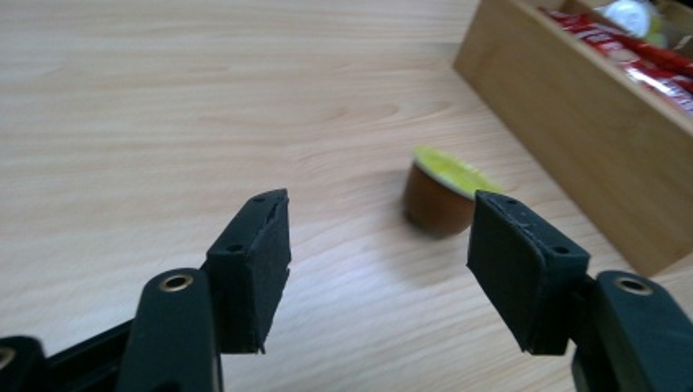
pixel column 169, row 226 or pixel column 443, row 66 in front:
Pixel column 169, row 226.
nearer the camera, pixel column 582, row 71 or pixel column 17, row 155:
Pixel column 17, row 155.
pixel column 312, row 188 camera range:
208 millimetres.
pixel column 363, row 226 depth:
197 millimetres.
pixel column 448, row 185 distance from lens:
168 millimetres.
